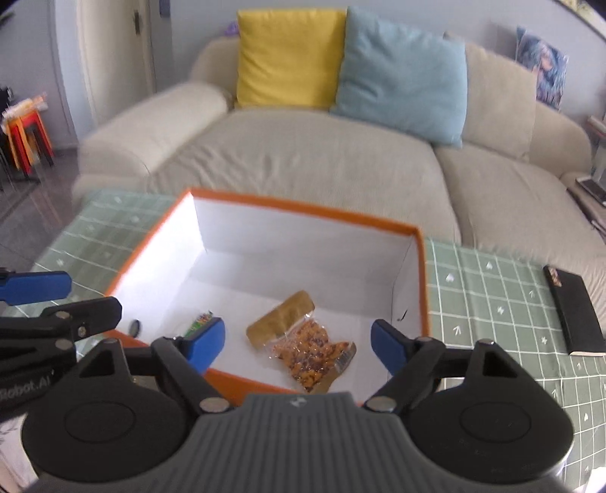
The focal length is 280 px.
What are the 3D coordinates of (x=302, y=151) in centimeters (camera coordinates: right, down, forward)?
(0.9, -24.8, 64.5)

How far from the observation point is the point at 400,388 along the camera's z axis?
6.3cm

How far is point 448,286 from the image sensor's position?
1.297 feet

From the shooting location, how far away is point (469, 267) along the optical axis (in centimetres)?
42.5

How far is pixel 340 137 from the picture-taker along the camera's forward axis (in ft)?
2.324

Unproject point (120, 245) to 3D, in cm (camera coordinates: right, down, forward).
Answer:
(-31.0, -1.9, 42.6)

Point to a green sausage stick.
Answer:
(200, 321)

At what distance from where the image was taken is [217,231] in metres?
0.389

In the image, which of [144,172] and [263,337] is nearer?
[263,337]

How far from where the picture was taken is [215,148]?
0.652 m

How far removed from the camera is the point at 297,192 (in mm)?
545

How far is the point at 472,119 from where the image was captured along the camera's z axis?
29.74 inches

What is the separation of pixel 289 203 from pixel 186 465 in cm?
31.1

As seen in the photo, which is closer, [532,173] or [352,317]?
[352,317]

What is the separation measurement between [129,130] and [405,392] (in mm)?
853

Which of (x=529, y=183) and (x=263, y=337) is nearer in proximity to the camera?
(x=263, y=337)

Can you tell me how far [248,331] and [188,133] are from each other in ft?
2.258

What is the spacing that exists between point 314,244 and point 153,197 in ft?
1.228
